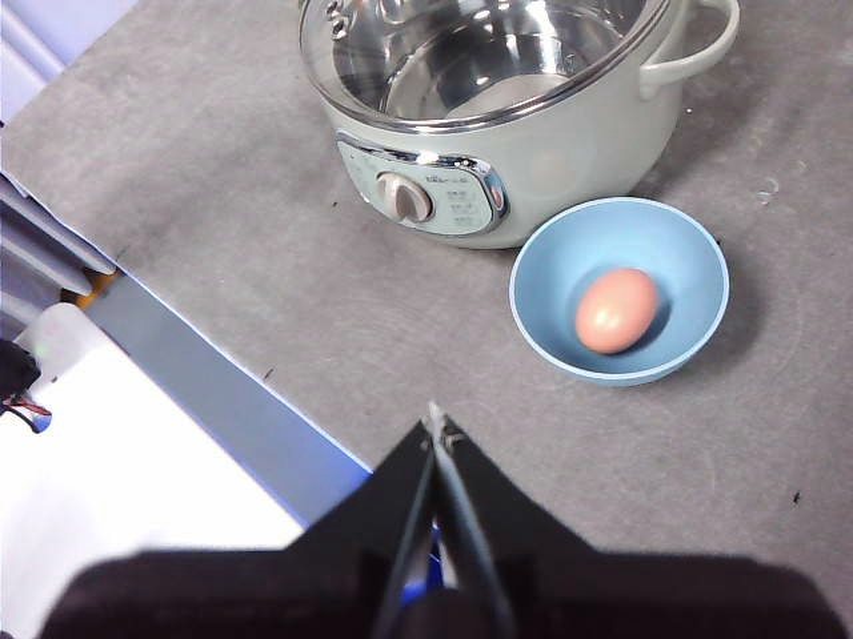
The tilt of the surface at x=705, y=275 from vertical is 20°.
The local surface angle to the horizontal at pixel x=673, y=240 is 68°.
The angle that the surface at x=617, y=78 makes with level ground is 82°.
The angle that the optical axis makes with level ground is 58°.
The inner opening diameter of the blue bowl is 11 centimeters.
